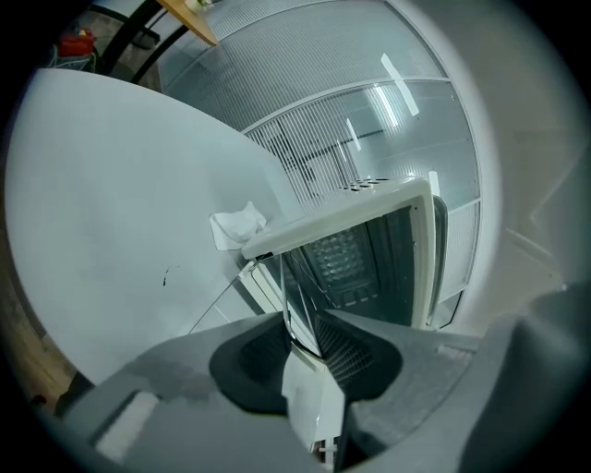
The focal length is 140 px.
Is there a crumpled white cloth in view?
Yes.
